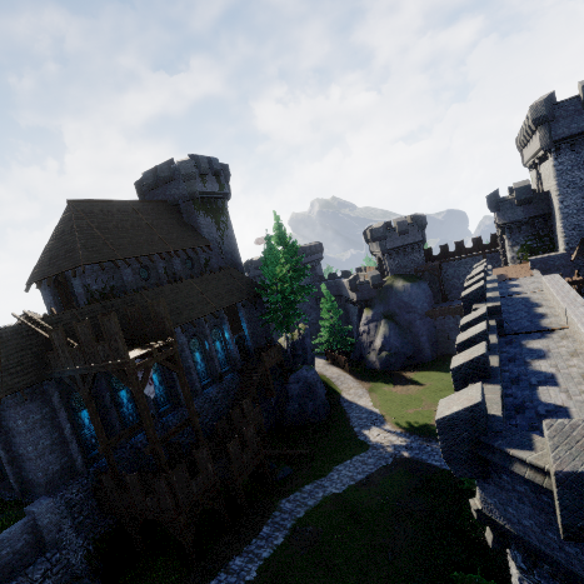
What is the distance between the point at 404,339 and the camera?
50110mm

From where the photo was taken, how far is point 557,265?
124 ft

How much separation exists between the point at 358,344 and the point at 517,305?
94.6 feet

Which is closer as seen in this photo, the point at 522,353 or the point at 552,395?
the point at 552,395

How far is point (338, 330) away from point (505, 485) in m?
43.8

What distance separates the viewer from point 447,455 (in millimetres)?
11165

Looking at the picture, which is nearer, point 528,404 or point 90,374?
point 528,404

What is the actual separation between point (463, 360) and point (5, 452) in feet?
74.5

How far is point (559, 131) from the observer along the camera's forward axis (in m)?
35.9

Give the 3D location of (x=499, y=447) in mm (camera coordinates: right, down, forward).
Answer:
(5181, 3929, 10092)

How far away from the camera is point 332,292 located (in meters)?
68.2

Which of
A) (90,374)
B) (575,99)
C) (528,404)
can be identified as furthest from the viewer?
(575,99)

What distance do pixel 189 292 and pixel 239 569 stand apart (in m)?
21.6

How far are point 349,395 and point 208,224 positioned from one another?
24.0m

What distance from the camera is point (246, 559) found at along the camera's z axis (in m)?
18.9

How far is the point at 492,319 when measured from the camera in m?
21.6

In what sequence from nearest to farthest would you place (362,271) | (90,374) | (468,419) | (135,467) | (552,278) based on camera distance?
(468,419) → (90,374) → (135,467) → (552,278) → (362,271)

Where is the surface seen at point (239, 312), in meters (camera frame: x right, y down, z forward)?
(-5.13, 2.06, 38.31)

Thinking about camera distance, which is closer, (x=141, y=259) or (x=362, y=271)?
(x=141, y=259)

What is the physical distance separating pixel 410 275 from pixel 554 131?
21755 mm

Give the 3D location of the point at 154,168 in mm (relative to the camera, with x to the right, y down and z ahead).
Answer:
(-14099, -12415, 41238)

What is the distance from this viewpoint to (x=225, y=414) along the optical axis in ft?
106

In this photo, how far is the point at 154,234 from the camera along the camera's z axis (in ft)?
116
